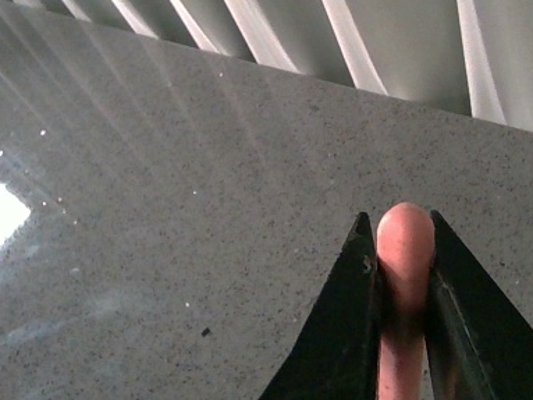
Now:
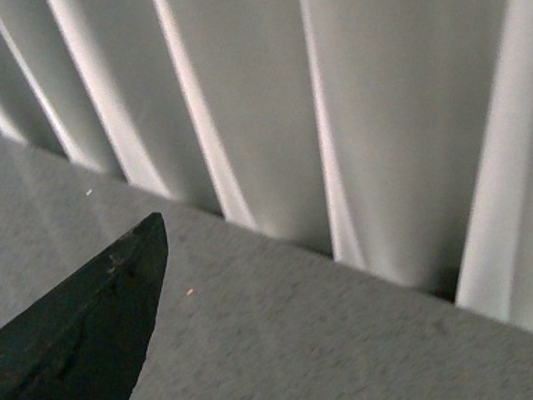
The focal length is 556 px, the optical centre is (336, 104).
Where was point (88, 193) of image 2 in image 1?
[220, 75]
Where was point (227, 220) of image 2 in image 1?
[357, 87]
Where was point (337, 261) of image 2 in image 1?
[475, 117]
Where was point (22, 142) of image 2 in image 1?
[155, 37]
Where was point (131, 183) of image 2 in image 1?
[259, 62]
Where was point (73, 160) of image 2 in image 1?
[202, 48]
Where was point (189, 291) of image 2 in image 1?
[328, 155]
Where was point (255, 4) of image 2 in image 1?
out of view
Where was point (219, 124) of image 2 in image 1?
out of view
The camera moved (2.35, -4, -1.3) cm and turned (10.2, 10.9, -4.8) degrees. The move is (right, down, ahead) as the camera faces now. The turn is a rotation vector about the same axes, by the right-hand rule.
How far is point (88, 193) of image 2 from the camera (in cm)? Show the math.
Same point in image 1: (220, 75)
Lens distortion: small
Without the rotation = (220, 75) rotated by (-10.2, -10.9, 4.8) degrees = (101, 161)
Parallax in y = 161 - 193 = -32 px
Pixels from centre = 161 - 104 = 57 px
Depth = (focal length * move down - pixels from centre * move ahead) / parallax = (556 * (-4) - 57 * (-1.3)) / (-32) = (-2224 - (-74.1)) / (-32) = -2149.9 / (-32) = 67.2 cm
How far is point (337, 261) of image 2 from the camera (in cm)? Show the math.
Same point in image 1: (475, 117)
Lens distortion: small
Without the rotation = (475, 117) rotated by (-10.2, -10.9, 4.8) degrees = (362, 223)
Parallax in y = 223 - 261 = -38 px
Pixels from centre = 223 - 104 = 119 px
Depth = (focal length * move down - pixels from centre * move ahead) / parallax = (556 * (-4) - 119 * (-1.3)) / (-38) = (-2224 - (-154.7)) / (-38) = -2069.3 / (-38) = 54.5 cm
